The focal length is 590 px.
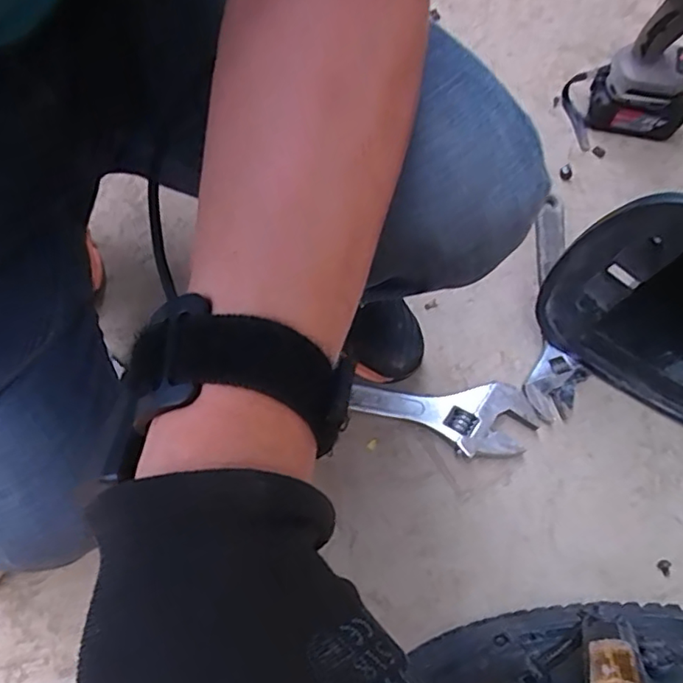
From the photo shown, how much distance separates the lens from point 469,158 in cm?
25.5

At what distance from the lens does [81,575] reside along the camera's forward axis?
59.6 cm

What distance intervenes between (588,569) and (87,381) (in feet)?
1.78

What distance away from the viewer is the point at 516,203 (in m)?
0.27

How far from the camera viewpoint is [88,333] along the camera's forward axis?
410 millimetres

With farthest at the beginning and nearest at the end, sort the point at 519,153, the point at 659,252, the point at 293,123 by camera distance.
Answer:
the point at 659,252
the point at 519,153
the point at 293,123

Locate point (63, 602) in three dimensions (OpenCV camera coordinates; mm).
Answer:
(-291, 273, 584)

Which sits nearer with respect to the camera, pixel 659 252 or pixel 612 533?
pixel 659 252

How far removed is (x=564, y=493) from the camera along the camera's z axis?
65.8 cm

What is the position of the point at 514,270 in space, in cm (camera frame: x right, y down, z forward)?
(21.5, -8.6, 75.7)

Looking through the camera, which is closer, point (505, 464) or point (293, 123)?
point (293, 123)

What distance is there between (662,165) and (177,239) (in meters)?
0.65

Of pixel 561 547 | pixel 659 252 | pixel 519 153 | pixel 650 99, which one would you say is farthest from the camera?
pixel 650 99

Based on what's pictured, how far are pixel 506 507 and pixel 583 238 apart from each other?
29.3cm

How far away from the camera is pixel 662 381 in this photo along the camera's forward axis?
677 mm

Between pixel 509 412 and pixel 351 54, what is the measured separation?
549 millimetres

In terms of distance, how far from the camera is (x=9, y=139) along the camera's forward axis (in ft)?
1.22

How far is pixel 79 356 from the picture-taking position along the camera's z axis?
15.60 inches

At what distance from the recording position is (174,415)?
0.15 meters

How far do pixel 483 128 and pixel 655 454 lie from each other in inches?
22.26

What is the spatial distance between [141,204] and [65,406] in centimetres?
44.2

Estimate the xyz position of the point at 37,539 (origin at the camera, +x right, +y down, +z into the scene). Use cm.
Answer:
(-19.4, 12.7, 36.0)

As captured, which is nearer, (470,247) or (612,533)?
(470,247)
